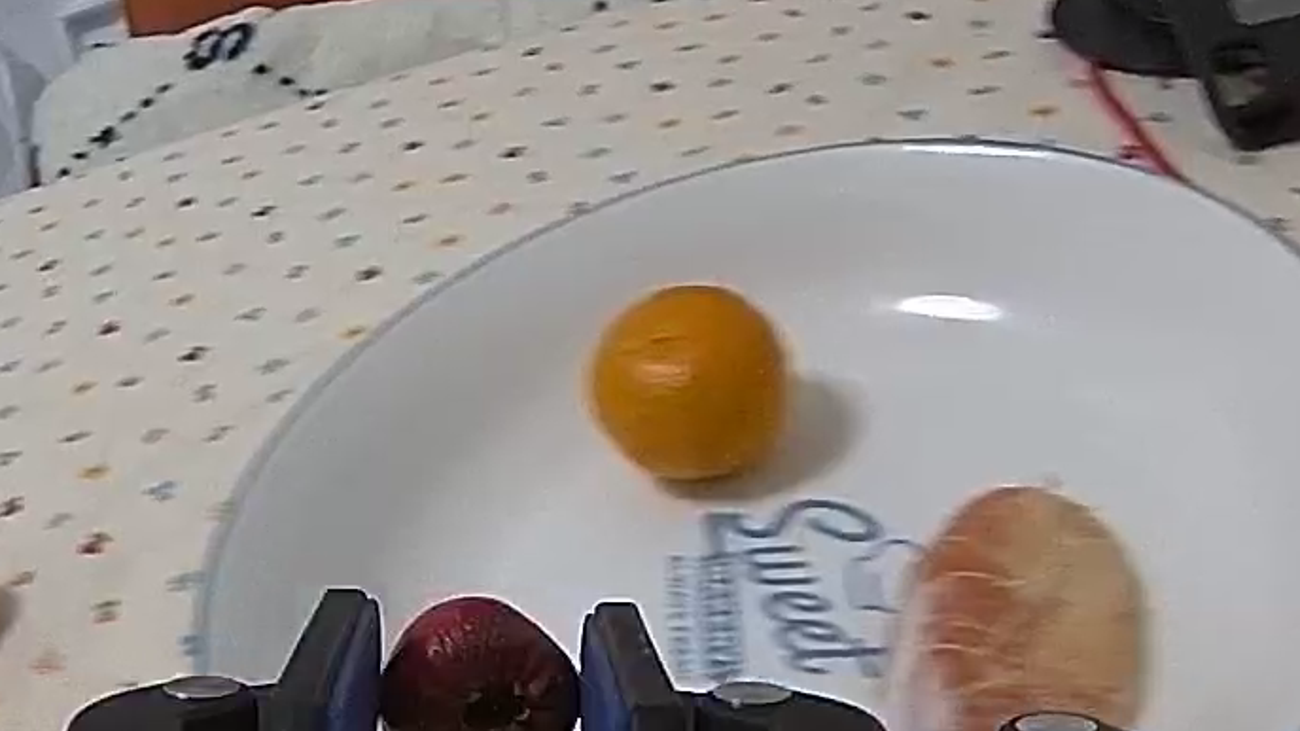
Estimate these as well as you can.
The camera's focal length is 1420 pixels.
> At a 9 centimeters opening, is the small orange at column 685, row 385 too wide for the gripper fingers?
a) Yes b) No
b
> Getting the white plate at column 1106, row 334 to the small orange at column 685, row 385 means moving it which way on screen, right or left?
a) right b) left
b
